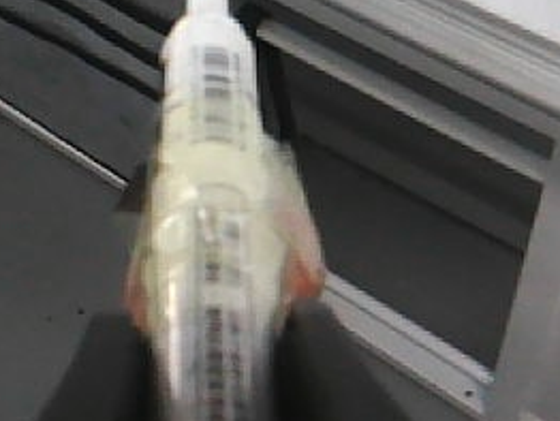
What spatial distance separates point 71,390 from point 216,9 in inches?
3.23

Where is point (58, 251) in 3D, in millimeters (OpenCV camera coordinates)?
(-254, 47, 1200)

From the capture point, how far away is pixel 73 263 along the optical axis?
1.192 m

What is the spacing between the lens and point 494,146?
0.421 metres

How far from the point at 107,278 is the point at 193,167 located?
3.516ft

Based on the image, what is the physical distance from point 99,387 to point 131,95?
0.499 m

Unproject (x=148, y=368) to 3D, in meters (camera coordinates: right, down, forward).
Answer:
(-0.013, 0.015, 0.103)

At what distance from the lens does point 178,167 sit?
0.424 ft

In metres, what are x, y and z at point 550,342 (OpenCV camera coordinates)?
(0.131, 0.063, 0.530)

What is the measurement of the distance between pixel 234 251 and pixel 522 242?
384mm

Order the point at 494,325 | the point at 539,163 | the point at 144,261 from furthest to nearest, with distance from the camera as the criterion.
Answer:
the point at 494,325, the point at 539,163, the point at 144,261

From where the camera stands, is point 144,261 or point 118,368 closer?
point 118,368

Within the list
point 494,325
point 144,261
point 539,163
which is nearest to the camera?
point 144,261

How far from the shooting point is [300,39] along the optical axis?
1.478 ft

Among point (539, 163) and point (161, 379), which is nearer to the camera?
point (161, 379)

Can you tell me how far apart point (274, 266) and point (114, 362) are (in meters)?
0.026

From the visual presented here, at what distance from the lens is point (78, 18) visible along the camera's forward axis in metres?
0.544

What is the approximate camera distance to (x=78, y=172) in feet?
4.058

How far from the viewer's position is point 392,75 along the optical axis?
430 millimetres

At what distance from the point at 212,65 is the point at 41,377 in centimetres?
104.2

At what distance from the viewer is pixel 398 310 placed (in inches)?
26.32

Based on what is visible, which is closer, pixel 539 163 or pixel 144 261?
pixel 144 261

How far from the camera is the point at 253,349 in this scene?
108 mm
